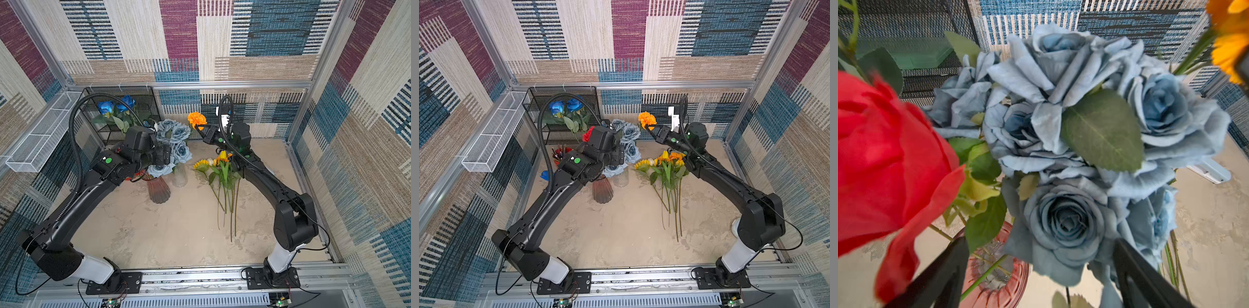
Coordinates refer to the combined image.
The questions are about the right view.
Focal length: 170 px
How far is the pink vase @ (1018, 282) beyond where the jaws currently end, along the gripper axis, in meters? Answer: To be level with the pink vase @ (1018, 282), the gripper must still advance 0.046 meters.
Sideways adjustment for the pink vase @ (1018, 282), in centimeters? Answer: The left/right gap between the gripper fingers and the pink vase @ (1018, 282) measures 3.1 centimeters to the left.
